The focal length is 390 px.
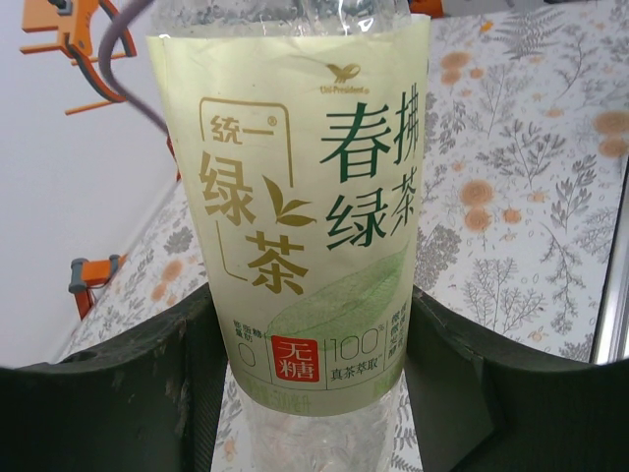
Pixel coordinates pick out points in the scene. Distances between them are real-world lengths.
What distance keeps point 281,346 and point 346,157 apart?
0.169 ft

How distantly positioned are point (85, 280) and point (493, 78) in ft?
2.550

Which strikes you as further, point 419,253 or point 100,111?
point 100,111

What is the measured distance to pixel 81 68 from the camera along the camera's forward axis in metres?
0.631

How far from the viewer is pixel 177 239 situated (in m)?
0.687

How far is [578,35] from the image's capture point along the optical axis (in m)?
0.560

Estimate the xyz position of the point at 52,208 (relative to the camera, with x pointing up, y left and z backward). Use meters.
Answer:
(0.047, 0.433, -0.639)

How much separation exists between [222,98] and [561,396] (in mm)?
71

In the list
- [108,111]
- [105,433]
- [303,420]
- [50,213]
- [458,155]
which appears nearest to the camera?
[105,433]

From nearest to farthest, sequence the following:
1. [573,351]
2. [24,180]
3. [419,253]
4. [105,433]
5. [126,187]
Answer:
1. [105,433]
2. [573,351]
3. [419,253]
4. [24,180]
5. [126,187]

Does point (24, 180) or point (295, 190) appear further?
point (24, 180)

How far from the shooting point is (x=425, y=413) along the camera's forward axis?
10.9 cm

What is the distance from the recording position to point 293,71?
0.210ft

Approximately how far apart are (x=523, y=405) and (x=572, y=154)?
0.513 m

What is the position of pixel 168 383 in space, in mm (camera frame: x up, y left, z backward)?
(-32, 31, -84)

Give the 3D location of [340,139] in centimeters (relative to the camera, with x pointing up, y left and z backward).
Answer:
(1.8, -0.5, -7.0)

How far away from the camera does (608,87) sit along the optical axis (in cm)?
49.6

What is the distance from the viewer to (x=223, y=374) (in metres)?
0.124

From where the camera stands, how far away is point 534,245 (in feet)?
1.409

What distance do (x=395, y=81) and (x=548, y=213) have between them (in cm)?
45.3

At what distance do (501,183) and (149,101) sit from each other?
2.099 ft

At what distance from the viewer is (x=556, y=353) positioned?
36.7 centimetres

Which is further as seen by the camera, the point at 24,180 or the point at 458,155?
the point at 24,180
